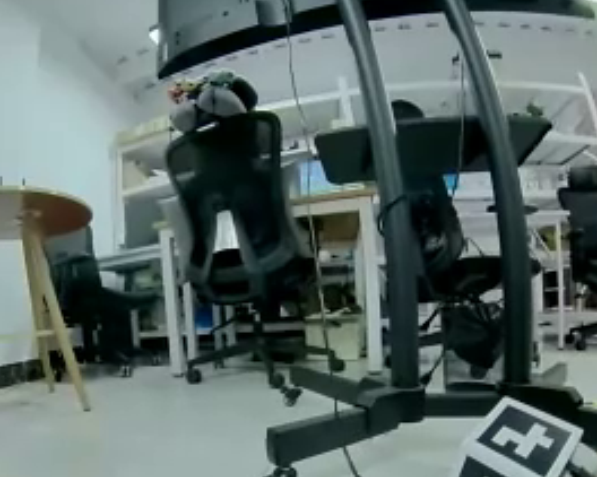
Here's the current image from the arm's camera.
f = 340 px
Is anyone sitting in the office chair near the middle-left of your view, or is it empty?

No one is sitting in that chair; it is empty.

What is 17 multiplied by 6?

It's 102.

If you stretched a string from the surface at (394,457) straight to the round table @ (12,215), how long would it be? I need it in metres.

1.32

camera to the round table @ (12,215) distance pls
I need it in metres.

0.94

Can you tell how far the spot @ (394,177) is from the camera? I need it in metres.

0.63

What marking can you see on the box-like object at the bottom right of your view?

It has a black square with a blocky white shape inside it, like a printed marker.

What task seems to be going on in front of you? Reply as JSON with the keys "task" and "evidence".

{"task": "unclear", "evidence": "No object is being handled; the view only shows a room with desks, chairs and a wheeled stand."}

